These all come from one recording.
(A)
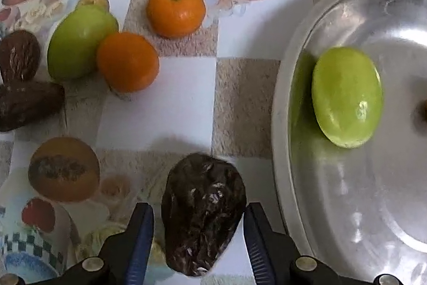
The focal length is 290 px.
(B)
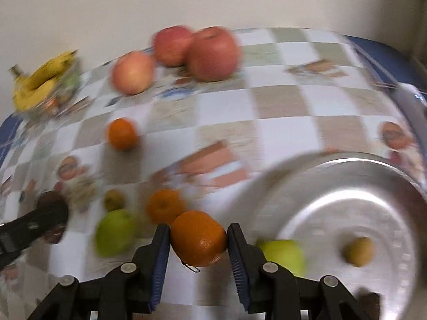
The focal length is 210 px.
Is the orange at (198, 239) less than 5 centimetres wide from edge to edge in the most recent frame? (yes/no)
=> Yes
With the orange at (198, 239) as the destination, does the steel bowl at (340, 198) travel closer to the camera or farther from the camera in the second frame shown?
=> Closer
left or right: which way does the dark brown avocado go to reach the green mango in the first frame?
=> Right
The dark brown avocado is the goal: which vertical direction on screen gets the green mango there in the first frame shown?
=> Down
